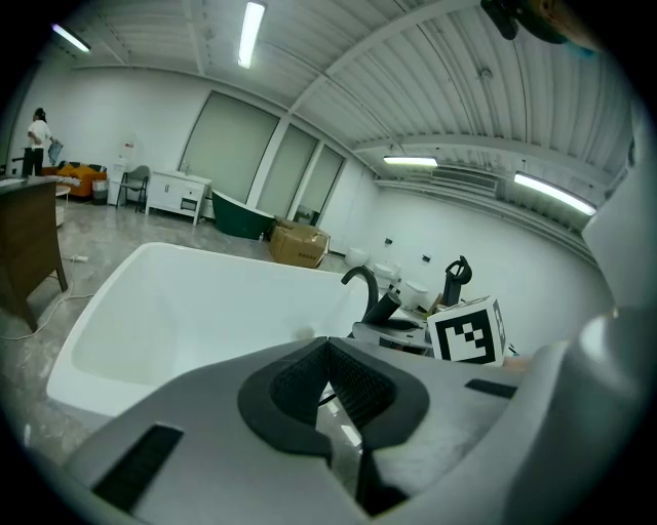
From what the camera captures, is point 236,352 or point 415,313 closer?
point 236,352

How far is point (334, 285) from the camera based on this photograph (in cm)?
118.4

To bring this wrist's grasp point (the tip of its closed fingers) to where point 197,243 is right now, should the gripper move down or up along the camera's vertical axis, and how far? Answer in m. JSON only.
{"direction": "up", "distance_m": 0.332}

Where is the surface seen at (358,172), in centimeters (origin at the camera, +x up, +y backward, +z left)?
(259.3, -405.1, -87.3)

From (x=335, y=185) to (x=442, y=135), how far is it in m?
2.767

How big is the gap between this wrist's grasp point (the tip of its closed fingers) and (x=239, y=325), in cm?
88.7

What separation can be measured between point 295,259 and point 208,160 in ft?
8.907

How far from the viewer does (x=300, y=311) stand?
40.17 inches

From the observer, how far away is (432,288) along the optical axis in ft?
9.995

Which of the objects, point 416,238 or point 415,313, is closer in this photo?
point 415,313

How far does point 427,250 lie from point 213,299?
3909mm

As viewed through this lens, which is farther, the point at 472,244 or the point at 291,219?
the point at 291,219

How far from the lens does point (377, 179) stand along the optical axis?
167.86 inches

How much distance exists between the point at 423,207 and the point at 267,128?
4053 mm

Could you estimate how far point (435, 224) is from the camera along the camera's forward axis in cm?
314.2

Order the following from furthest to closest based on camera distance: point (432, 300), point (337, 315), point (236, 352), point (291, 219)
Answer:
point (291, 219)
point (432, 300)
point (337, 315)
point (236, 352)

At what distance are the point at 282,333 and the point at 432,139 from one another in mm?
3323

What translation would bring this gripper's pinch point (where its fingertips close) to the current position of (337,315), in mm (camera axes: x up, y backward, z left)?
(-379, -1121, -64)

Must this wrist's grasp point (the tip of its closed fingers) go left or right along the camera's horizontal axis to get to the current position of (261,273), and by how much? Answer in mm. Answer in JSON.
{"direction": "left", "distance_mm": 400}

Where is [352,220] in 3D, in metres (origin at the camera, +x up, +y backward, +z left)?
(1.282, -4.622, -0.742)

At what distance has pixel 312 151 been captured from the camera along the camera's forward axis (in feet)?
10.781

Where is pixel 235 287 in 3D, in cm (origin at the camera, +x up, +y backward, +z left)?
(-13.7, -76.8, 50.6)

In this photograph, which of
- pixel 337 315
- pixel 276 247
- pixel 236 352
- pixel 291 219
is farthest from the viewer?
pixel 291 219

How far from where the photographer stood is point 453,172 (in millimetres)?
2222

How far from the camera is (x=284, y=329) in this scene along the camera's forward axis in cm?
95.9

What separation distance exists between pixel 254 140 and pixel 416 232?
13.958 feet

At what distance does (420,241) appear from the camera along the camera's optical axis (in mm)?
3414
